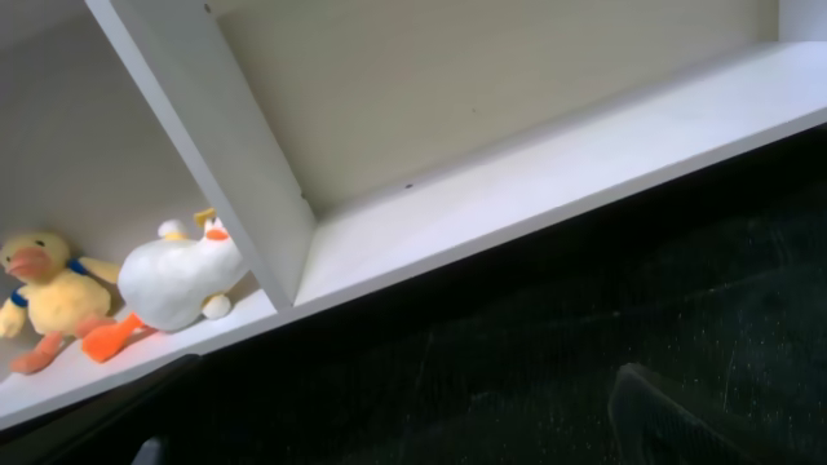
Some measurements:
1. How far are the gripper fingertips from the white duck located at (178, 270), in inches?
12.0
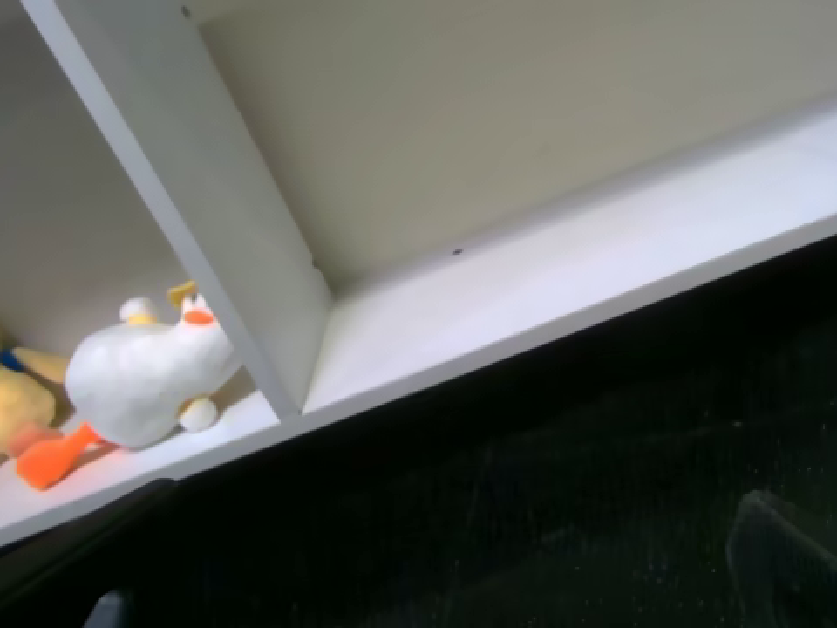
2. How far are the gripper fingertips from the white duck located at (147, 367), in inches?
12.0
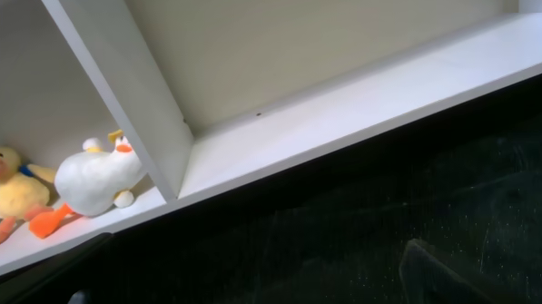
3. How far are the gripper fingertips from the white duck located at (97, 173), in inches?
12.0
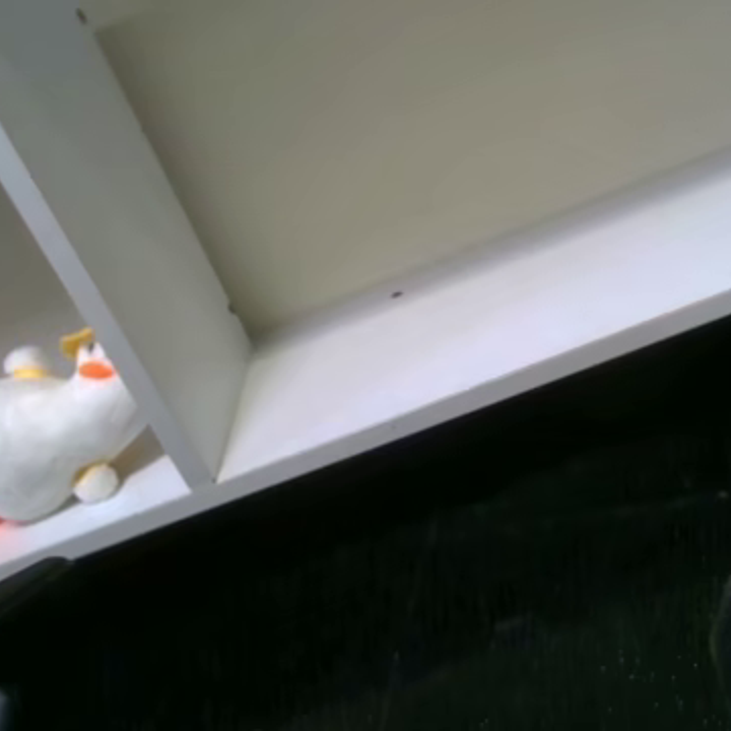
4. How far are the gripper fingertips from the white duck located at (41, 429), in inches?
11.9
